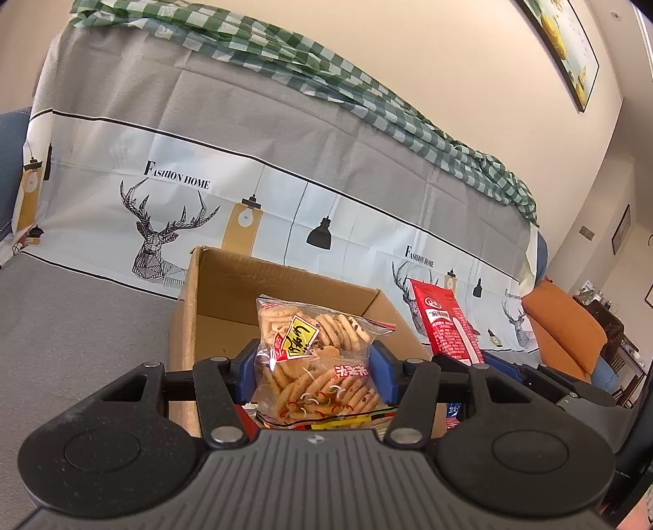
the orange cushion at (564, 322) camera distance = 1001 mm
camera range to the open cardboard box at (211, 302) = 370 mm
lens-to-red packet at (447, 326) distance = 242 mm
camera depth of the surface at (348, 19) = 603 mm
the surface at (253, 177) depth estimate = 548 mm
